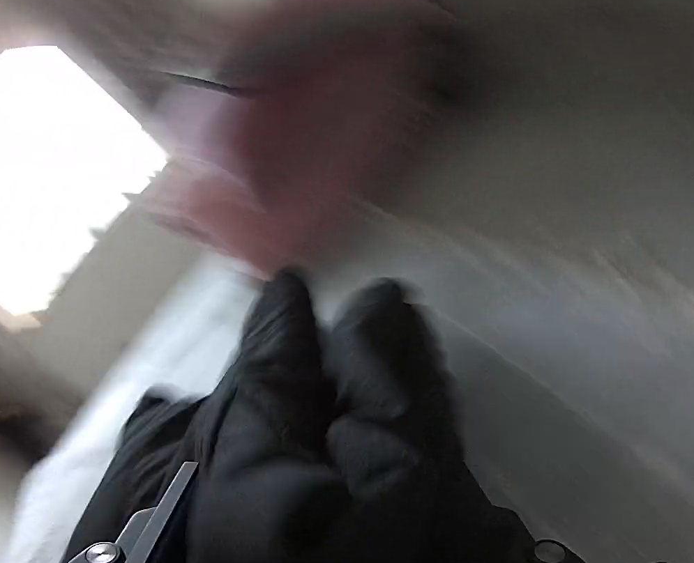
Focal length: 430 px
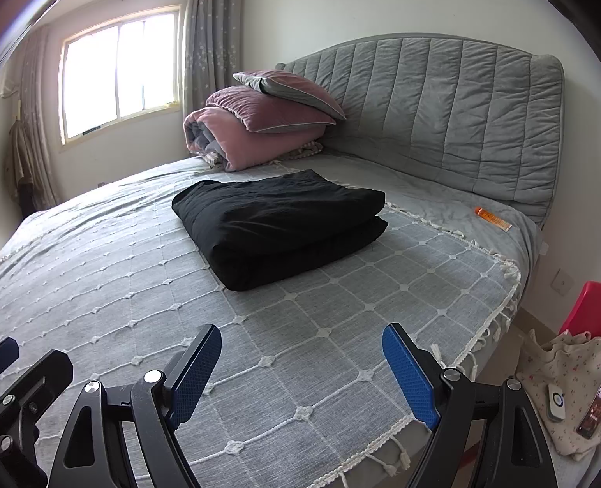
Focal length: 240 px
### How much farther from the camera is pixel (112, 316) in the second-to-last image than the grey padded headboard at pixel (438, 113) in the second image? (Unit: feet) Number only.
4.8

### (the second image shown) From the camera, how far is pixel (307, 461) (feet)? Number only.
0.5

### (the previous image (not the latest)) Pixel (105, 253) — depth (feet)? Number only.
7.0

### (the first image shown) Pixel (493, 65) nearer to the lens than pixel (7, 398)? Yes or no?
yes

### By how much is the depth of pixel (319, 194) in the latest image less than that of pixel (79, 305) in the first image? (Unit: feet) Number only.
5.5

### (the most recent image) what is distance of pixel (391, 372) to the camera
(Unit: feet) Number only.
0.7

